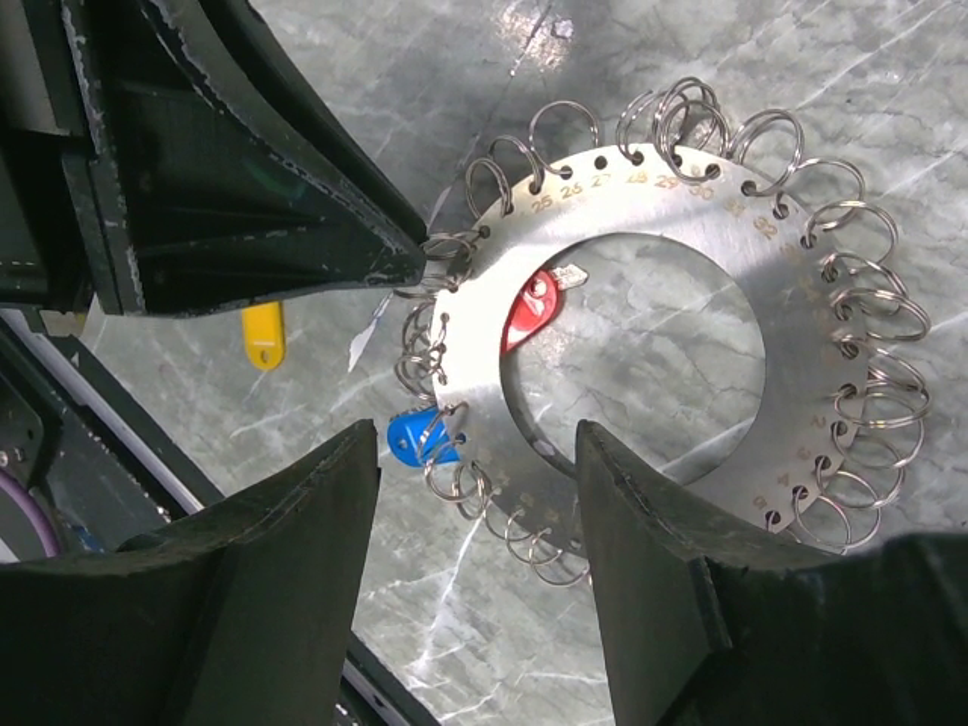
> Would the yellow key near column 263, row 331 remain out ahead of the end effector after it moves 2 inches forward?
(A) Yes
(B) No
A
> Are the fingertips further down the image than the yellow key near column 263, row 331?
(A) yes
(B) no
A
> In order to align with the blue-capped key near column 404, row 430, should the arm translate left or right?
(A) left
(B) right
A
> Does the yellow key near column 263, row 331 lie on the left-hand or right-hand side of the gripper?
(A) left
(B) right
A
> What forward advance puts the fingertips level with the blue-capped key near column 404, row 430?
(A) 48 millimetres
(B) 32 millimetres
A
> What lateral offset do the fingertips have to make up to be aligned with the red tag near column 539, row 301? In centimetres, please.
2.0 centimetres right
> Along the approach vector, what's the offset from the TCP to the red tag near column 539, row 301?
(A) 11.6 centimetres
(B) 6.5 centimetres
B
